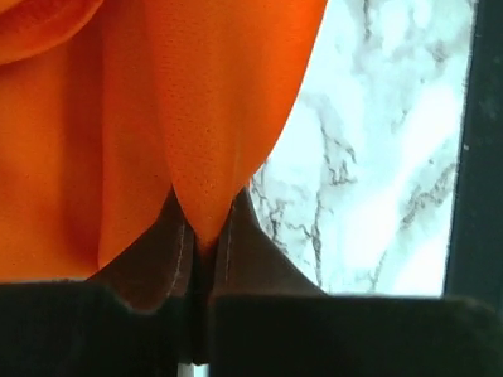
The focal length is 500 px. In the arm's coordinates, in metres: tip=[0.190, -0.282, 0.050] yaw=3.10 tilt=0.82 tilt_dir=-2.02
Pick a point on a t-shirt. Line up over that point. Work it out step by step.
T-shirt: at (221, 48)
Where the gripper would land: (180, 167)
Error right in the picture: about -0.010 m (as if seen from straight overhead; perspective puts the point's pixel right of the landing spot)
Error up in the picture: about 0.042 m
Picture right, in the arm's axes = (cos(yaw), sin(yaw)) = (cos(3.10), sin(3.10)) = (-0.999, 0.042)
Picture up, in the arm's axes = (-sin(yaw), cos(yaw)) = (-0.042, -0.999)
Move = error right * picture right + error up * picture up = -0.010 * (-0.999, 0.042) + 0.042 * (-0.042, -0.999) = (0.008, -0.042) m
New position = tip + move = (0.190, -0.282) + (0.008, -0.042) = (0.198, -0.324) m
Distance to move = sqrt(0.008^2 + (-0.042)^2) = 0.043 m
Lined up to begin with (within 0.02 m)? 0.043 >= 0.02, so no
